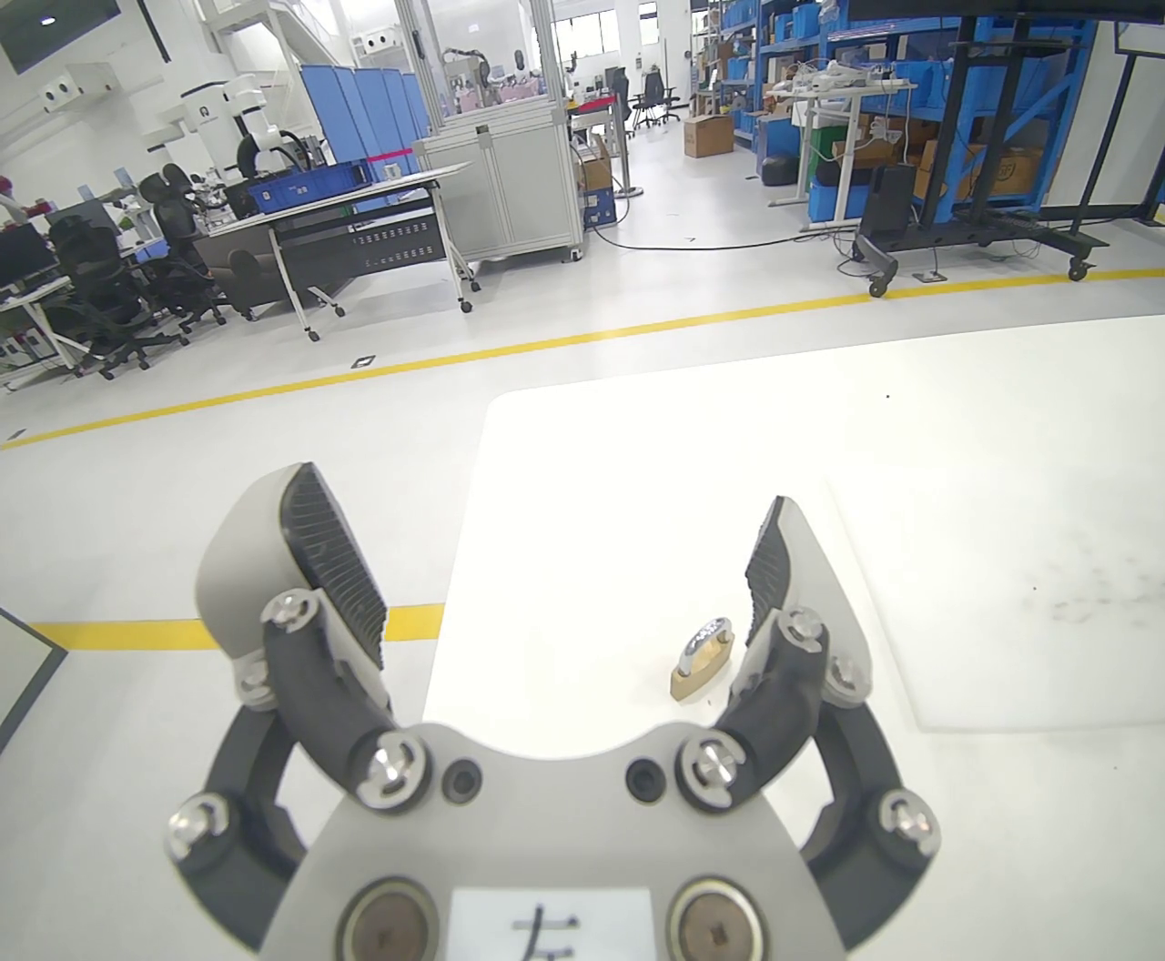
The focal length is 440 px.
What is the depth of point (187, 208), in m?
3.129
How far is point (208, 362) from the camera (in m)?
2.904
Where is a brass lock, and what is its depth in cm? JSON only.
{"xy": [702, 659], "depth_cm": 24.7}
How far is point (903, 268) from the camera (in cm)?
203.3
